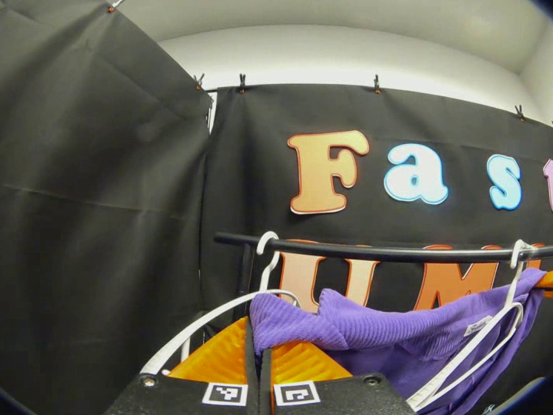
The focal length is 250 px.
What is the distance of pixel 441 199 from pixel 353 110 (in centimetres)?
51.1

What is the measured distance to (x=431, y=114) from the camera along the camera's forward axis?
0.804m

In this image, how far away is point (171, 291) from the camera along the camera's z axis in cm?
71.0

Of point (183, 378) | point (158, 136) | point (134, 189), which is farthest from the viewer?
point (158, 136)

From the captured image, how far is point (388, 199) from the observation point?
77.1cm

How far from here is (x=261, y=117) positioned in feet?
3.134

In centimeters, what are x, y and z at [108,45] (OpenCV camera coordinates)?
(-45.0, -50.2, 40.1)

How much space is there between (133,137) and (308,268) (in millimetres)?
700

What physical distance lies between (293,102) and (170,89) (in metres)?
0.501

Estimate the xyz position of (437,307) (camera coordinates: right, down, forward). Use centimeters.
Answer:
(55.4, 38.9, 64.1)

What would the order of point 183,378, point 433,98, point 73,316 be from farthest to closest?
point 433,98
point 73,316
point 183,378

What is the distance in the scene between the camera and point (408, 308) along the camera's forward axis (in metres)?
0.667

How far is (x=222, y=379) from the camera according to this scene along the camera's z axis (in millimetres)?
69

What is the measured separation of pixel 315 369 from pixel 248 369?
2.7 cm

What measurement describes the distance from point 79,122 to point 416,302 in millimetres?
1111

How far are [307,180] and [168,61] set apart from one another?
2.356ft

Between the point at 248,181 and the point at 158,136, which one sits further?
the point at 248,181

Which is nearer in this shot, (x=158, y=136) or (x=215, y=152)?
(x=158, y=136)

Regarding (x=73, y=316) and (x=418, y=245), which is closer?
(x=73, y=316)

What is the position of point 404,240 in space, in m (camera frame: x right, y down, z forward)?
(0.423, 0.125, 0.723)

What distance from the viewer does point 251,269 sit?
1.119 ft

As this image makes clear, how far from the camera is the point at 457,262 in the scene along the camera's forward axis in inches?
8.80

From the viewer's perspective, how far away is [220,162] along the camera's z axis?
93.9 centimetres
